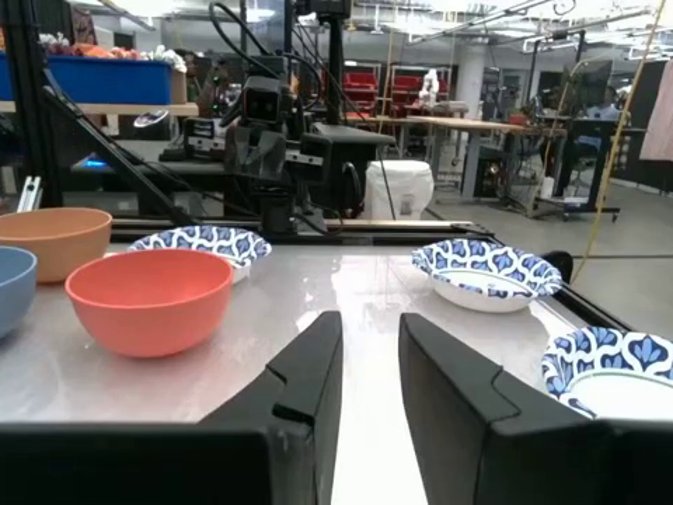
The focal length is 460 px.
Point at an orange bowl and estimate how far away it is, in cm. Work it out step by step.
Location: (161, 307)
Edge pixels: (76, 312), (229, 295)
Size in the image = sqrt((229 - 76)**2 + (312 - 295)**2) = 154 px
Real size ~ 13.2 cm
Depth = focal length * real size / size in the image = 460 * 13.2 / 154 = 39.4 cm
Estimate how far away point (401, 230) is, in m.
0.861
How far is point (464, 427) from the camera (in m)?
0.070
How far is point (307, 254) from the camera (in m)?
0.698
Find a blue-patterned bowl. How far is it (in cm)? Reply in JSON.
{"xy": [490, 275], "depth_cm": 63.4}
